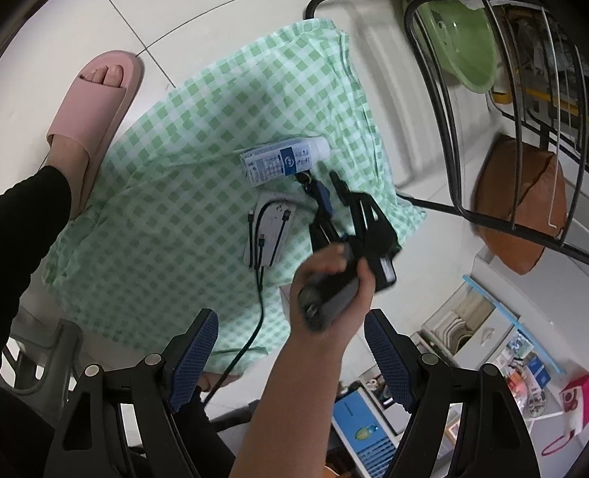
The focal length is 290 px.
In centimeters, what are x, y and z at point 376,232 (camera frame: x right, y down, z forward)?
(10.6, -0.9, 29.5)

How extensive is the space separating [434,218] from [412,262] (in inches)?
5.79

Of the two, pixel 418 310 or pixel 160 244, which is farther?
pixel 418 310

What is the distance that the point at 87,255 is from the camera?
0.272m

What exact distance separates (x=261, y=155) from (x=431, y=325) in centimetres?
109.4

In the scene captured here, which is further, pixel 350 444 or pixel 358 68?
pixel 350 444

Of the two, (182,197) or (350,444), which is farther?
(350,444)

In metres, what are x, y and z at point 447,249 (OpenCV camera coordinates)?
(0.549, 0.032, 0.728)

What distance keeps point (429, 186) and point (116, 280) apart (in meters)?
0.707

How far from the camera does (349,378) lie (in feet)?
3.027

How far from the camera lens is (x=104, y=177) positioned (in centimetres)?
24.6

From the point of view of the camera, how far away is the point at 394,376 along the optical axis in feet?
0.221

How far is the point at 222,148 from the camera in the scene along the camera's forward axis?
0.990ft

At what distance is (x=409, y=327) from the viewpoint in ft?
3.014

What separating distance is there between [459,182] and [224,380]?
24.57 inches

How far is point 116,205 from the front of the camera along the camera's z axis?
0.266 meters

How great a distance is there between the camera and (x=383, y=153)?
1.278ft

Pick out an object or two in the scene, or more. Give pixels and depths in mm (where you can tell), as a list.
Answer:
- white cable box (267, 232)
- green checked cloth (200, 136): 281 mm
- black wire chair (520, 106)
- black cable (260, 323)
- pink slipper (93, 110)
- brown cushion (520, 205)
